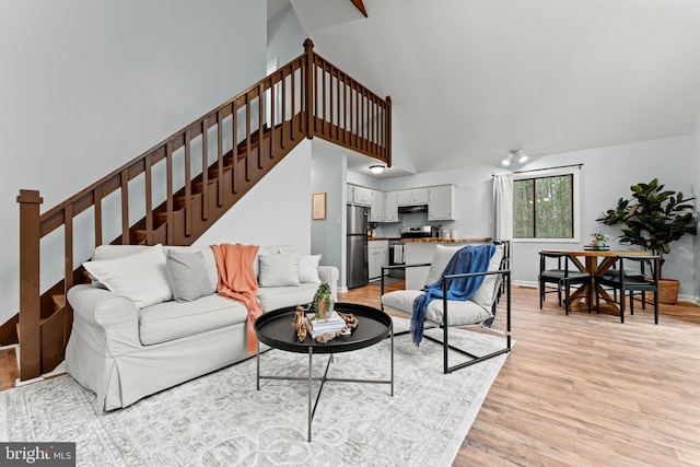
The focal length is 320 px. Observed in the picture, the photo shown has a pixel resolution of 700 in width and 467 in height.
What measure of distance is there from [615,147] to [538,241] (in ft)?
6.08

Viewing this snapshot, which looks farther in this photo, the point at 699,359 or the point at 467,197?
the point at 467,197

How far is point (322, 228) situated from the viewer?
5.65 meters

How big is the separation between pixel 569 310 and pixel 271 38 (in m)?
6.95

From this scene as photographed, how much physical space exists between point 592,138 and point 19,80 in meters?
7.22

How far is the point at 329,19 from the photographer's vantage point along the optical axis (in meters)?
4.98

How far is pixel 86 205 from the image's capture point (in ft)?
8.49

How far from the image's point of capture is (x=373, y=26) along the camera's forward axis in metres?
4.80

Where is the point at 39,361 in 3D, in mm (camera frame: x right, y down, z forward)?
(-2113, 872, 2186)

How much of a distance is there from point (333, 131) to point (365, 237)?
2.24 meters

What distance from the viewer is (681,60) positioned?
3930 mm

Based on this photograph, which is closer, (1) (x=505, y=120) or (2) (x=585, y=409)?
(2) (x=585, y=409)

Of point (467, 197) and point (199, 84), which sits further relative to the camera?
point (467, 197)

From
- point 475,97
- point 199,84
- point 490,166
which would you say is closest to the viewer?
point 199,84

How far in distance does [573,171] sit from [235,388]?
6024mm

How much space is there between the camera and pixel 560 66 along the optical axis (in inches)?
173

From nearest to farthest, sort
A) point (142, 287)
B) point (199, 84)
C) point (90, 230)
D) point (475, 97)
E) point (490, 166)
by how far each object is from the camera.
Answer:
point (142, 287), point (90, 230), point (199, 84), point (475, 97), point (490, 166)

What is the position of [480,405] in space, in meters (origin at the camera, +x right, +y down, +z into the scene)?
(0.75, 0.98, 1.83)

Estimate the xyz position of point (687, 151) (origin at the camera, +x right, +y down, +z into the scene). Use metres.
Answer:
(4.92, -1.20, 4.68)

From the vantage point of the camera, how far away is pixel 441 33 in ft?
14.9

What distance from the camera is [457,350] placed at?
2.55m

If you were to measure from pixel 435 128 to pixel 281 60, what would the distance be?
130 inches

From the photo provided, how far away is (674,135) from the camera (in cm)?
473
